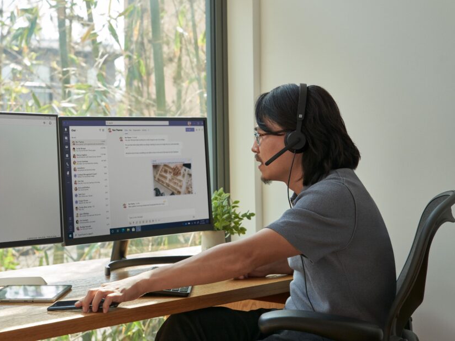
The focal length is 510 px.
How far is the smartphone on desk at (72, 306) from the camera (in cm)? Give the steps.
Edges: (50, 305), (118, 304)
Actual span: about 17.4 cm
Apparent span = sqrt((118 - 50)^2 + (305 - 304)^2) = 68 px
Depth = focal length * actual span / apparent span = 510 * 17.4 / 68 = 130.5 cm
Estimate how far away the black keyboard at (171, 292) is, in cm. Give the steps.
Edges: (144, 296), (192, 289)
Actual span: about 13.2 cm
Apparent span = sqrt((192 - 144)^2 + (296 - 289)^2) = 49 px
Depth = focal length * actual span / apparent span = 510 * 13.2 / 49 = 137.4 cm
